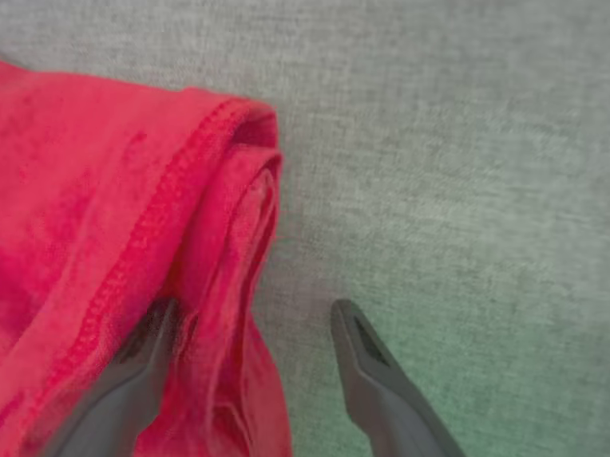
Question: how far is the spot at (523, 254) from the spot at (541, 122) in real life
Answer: Roughly 32 millimetres in a straight line.

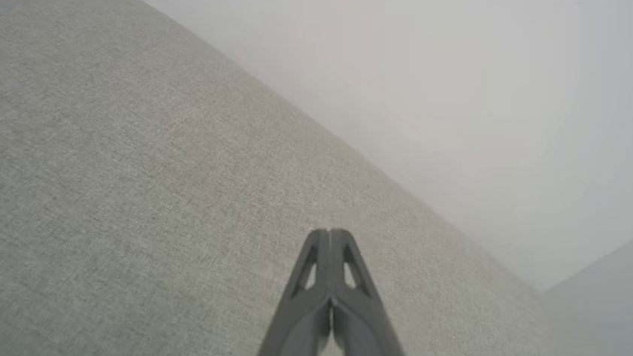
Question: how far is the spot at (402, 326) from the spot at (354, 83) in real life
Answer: Roughly 448 millimetres in a straight line.

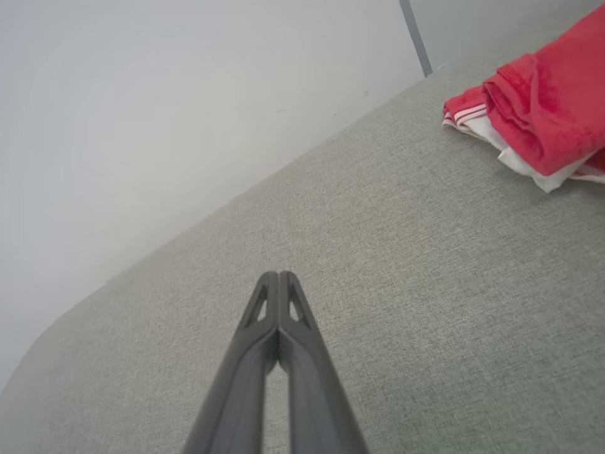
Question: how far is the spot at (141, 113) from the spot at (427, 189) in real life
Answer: Roughly 525 millimetres in a straight line.

